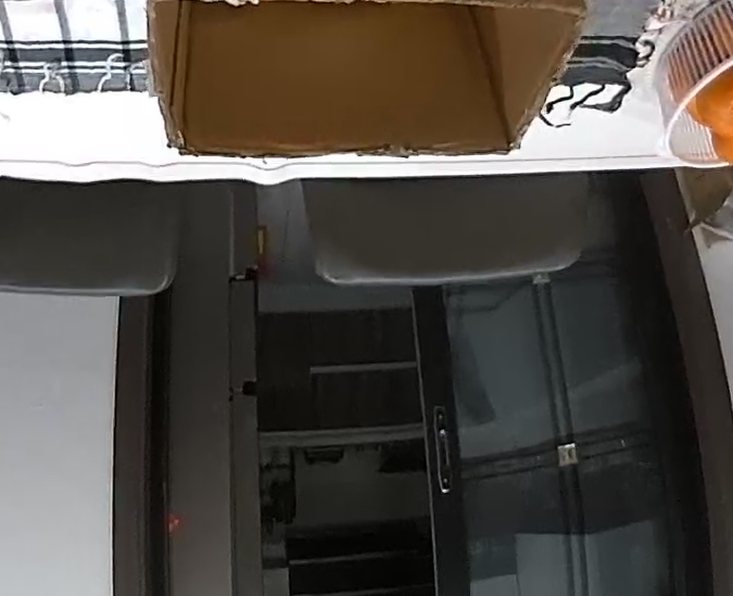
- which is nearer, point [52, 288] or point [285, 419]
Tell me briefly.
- Comparing point [52, 288] with point [285, 419], the nearer to the camera is point [52, 288].
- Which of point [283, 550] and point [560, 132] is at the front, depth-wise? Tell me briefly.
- Out of point [283, 550] and point [560, 132], closest to the camera is point [560, 132].
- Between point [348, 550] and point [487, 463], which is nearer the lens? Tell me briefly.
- Of point [348, 550] and point [487, 463], the one nearer the lens is point [487, 463].
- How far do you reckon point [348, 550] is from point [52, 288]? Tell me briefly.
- The segment joining point [348, 550] and point [52, 288] has a length of 3.11 metres.
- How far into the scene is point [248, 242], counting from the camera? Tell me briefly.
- The z-distance from the camera to point [248, 242] is 1.94 metres.
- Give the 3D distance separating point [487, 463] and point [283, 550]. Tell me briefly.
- distance from point [487, 463] to point [283, 550] is roughly 2.21 metres
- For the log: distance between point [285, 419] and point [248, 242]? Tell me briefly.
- Between point [285, 419] and point [248, 242], the distance is 1.73 metres.
